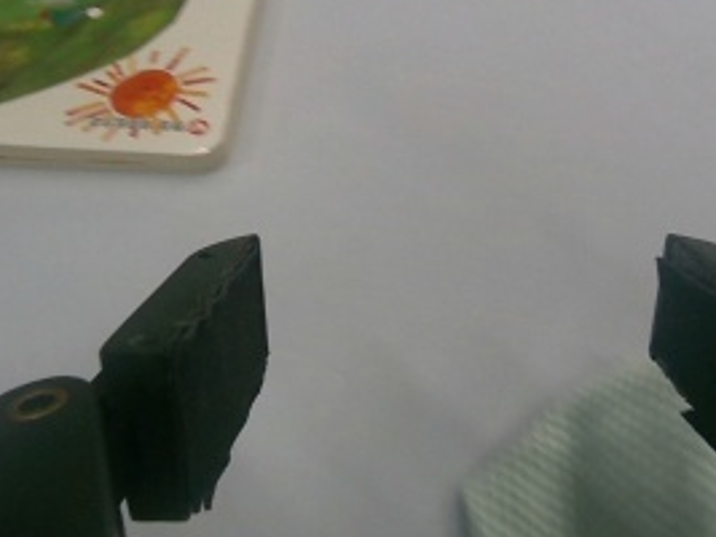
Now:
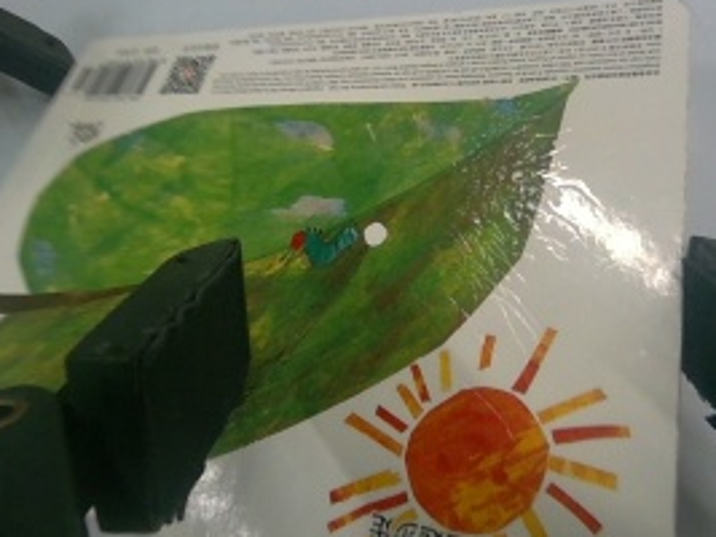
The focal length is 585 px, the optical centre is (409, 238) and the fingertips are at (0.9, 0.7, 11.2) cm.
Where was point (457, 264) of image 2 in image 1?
[142, 24]
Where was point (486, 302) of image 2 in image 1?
[156, 38]
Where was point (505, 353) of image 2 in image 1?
[163, 56]
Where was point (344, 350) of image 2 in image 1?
[75, 59]
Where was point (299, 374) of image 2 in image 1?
[47, 70]
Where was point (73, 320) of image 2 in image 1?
out of view
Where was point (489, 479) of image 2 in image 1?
[151, 99]
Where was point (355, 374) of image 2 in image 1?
[81, 68]
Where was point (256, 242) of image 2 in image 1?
[14, 15]
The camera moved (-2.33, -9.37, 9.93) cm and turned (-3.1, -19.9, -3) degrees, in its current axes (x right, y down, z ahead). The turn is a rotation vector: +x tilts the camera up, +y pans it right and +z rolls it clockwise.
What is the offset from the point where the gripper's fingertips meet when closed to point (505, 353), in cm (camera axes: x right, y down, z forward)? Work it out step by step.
In image 1: (163, 56)
Lens distortion: small
With the camera's turn undone = (163, 56) rotated by (3.1, 19.9, 3) degrees = (387, 29)
Disparity in y = 29 - 353 = -324 px
Pixels from centre = 29 - 238 = -209 px
Depth = (focal length * move down - pixels from centre * move ahead) / disparity = (585 * (-9.37) - (-209) * 9.93) / (-324) = (-5481.45 - (-2075.37)) / (-324) = -3406.08 / (-324) = 10.5 cm
Right of the camera = (x - centre x) * depth / focal length = (505 - 409) * 10.5 / 585 = 1.7 cm
Down from the camera = (y - centre y) * depth / focal length = (353 - 238) * 10.5 / 585 = 2.1 cm
Offset = (right, down, depth) - fingertips = (1.7, 2.1, 10.5) - (0.9, 0.7, 11.2) = (0.8, 1.4, -0.7) cm
If I closed now, would that point be between the fingertips? maybe
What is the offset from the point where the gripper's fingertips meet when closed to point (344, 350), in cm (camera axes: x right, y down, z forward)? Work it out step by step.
In image 1: (75, 59)
Lens distortion: small
With the camera's turn undone = (75, 59) rotated by (3.1, 19.9, 3) degrees = (313, 36)
Disparity in y = 36 - 350 = -314 px
Pixels from centre = 36 - 238 = -202 px
Depth = (focal length * move down - pixels from centre * move ahead) / disparity = (585 * (-9.37) - (-202) * 9.93) / (-314) = (-5481.45 - (-2005.86)) / (-314) = -3475.59 / (-314) = 11.1 cm
Right of the camera = (x - centre x) * depth / focal length = (344 - 409) * 11.1 / 585 = -1.2 cm
Down from the camera = (y - centre y) * depth / focal length = (350 - 238) * 11.1 / 585 = 2.1 cm
Offset = (right, down, depth) - fingertips = (-1.2, 2.1, 11.1) - (0.9, 0.7, 11.2) = (-2.1, 1.4, -0.1) cm
If I closed now, would that point be between the fingertips? maybe
